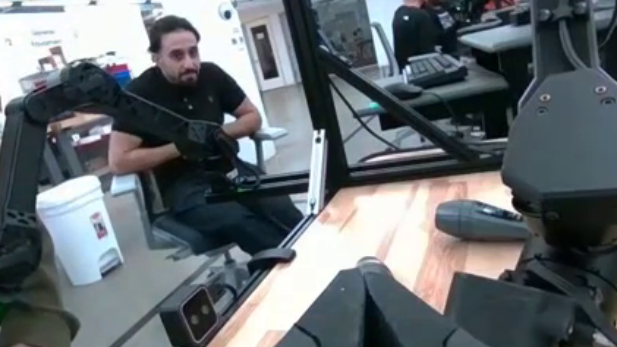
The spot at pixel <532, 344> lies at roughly 0.194 m from the camera.
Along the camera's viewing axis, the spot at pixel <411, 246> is 0.546 m out.
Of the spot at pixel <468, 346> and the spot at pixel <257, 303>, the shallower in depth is the spot at pixel <468, 346>.
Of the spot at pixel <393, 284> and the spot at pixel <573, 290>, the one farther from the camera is the spot at pixel <573, 290>.
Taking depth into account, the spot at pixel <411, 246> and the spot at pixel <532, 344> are 0.353 m apart.
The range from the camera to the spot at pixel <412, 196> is 0.700 m.
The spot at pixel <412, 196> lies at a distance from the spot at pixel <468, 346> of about 0.649 m.
